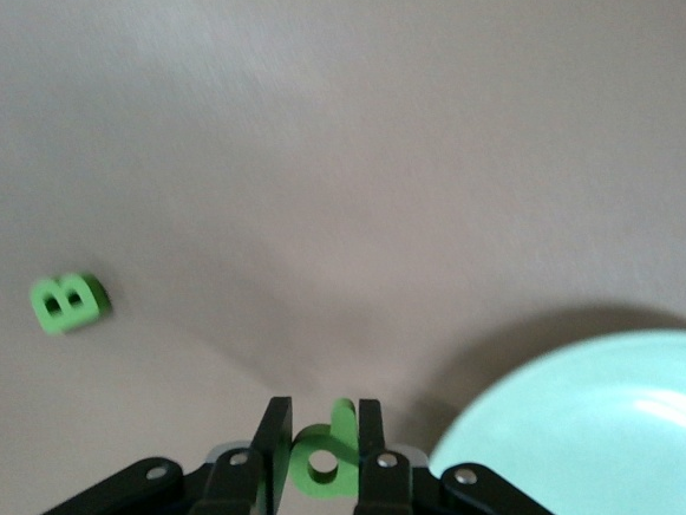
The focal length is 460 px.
What's the camera depth reading for the green plate located at (609, 438)?
(A) 0.413m (B) 0.099m (C) 0.846m (D) 0.202m
D
Tell me if point (666, 111) is beyond 0.1m from the camera.
(A) No (B) Yes
B
How far into the scene is point (52, 50), counting from the camera?
(A) 0.339m (B) 0.210m
B
What's the distance from my viewpoint to point (116, 14)?
(A) 0.205m (B) 0.096m
A
At what distance from the camera does point (312, 414) appear?
(A) 0.144m (B) 0.220m (C) 0.062m (D) 0.094m
B
